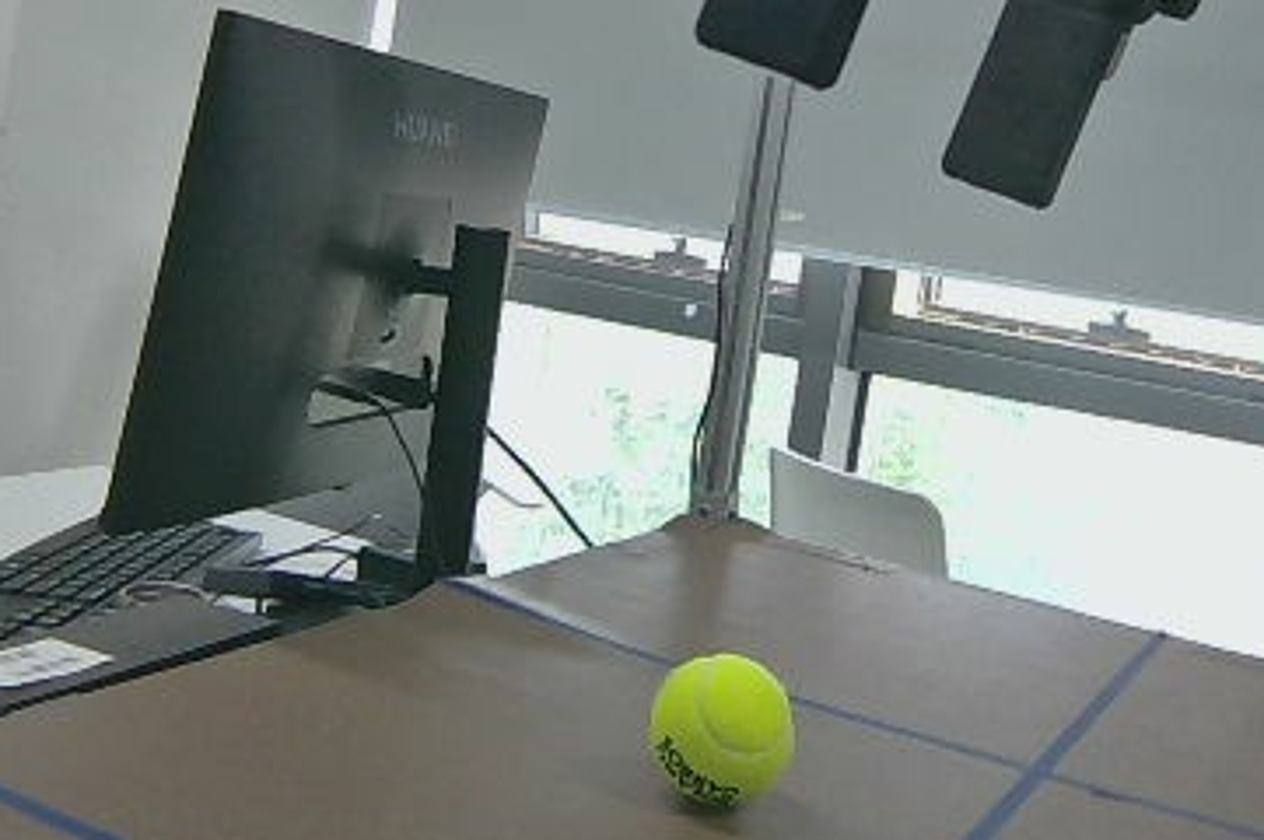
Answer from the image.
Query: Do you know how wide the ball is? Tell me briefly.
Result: 6.7 cm wide.
